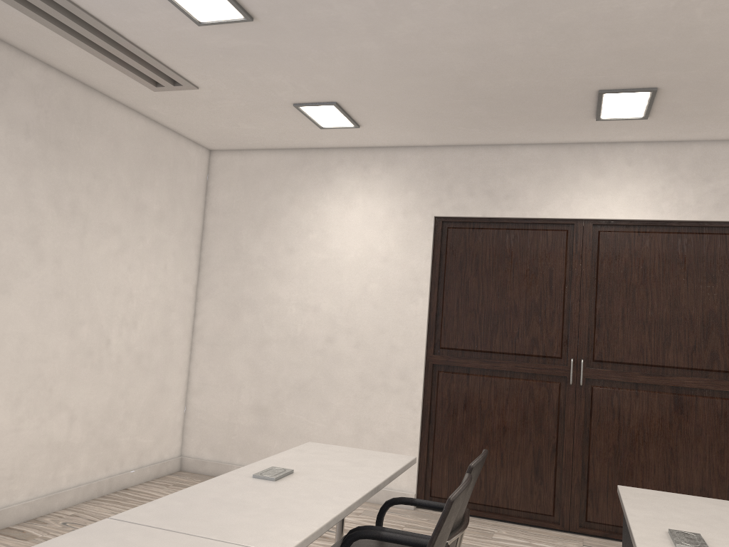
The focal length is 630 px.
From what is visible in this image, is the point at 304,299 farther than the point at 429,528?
Yes

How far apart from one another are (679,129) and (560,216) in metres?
1.00

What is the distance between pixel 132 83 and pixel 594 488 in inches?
172

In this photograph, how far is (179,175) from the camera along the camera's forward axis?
5.46 metres

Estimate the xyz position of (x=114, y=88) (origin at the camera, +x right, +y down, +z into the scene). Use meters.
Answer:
(-1.75, -1.30, 4.43)

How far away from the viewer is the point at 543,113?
4.29 m

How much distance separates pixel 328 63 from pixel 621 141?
239cm

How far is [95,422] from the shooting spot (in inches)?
183

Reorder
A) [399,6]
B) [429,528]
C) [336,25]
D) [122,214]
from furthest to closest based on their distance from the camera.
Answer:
[122,214] > [429,528] > [336,25] > [399,6]

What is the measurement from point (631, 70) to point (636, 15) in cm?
64

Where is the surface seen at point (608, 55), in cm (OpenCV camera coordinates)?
(129, -116, 335)

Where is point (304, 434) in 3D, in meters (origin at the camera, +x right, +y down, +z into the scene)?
(-0.51, 1.36, 5.33)

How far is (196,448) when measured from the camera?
5.63m

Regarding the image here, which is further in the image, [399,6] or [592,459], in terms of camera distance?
[592,459]

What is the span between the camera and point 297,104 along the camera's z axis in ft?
14.6

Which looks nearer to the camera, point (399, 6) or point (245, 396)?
point (399, 6)

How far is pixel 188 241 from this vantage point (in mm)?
5640

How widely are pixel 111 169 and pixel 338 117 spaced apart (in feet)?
5.66

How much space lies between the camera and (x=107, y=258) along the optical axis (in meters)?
4.68

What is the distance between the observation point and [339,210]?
5434mm

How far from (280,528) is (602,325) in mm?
3510

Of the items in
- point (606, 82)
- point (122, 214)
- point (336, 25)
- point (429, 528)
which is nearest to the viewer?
point (336, 25)

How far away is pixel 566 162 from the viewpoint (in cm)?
488
